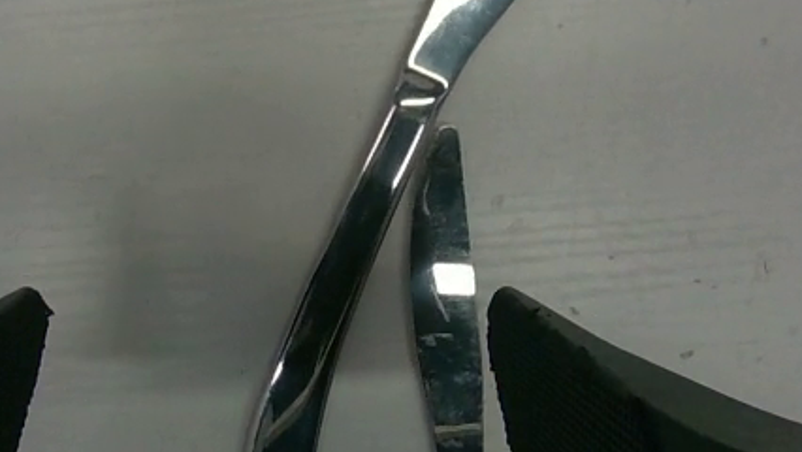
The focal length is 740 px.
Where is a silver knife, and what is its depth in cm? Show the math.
Location: (443, 309)
Endpoints: (426, 401), (481, 396)
Size in pixels = √((481 − 426)² + (401 − 396)²) = 55 px
Actual size ≈ 1.4 cm
Distance = focal length × actual size ÷ size in pixels = 740 × 1.4 ÷ 55 = 18.8 cm
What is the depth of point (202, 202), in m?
0.180
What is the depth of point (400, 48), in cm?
17.3
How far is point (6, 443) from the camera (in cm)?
12.8
